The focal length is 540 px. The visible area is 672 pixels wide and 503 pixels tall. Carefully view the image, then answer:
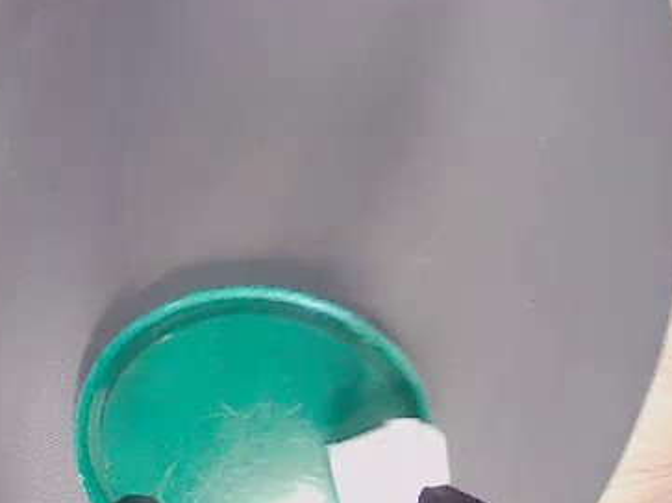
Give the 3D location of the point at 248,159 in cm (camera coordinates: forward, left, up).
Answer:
(11.5, 1.9, 2.0)

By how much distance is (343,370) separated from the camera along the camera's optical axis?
115 millimetres

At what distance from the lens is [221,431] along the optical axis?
0.362ft

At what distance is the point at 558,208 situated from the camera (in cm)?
12.9

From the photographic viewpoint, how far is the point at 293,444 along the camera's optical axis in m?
0.113

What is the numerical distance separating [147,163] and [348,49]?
0.180ft

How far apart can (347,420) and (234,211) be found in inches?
2.11

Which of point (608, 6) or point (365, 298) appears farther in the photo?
point (608, 6)

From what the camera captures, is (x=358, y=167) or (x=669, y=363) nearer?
(x=358, y=167)

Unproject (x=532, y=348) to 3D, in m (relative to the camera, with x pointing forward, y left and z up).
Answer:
(0.127, -0.052, -0.026)

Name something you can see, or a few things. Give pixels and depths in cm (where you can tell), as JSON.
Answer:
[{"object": "green lid", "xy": [224, 429], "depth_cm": 11.1}, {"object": "white terminal", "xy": [385, 476]}]

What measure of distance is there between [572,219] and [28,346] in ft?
0.477

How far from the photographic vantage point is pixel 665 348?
0.455ft

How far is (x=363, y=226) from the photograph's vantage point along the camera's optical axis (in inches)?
4.68

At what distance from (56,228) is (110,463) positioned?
0.191ft

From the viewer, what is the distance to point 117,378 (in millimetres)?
107

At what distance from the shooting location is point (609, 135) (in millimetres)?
134
